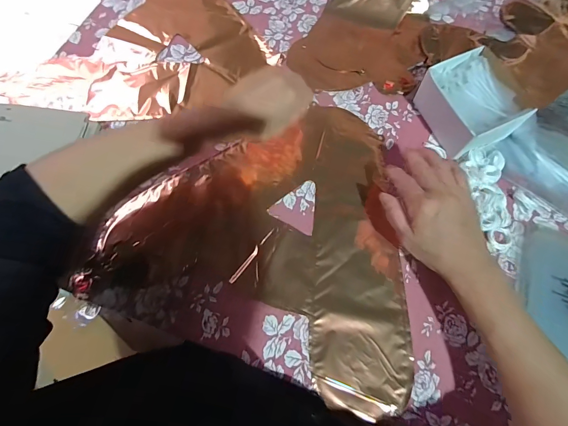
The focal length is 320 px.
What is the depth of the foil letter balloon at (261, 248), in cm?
43.2
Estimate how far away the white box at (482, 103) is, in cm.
45.6
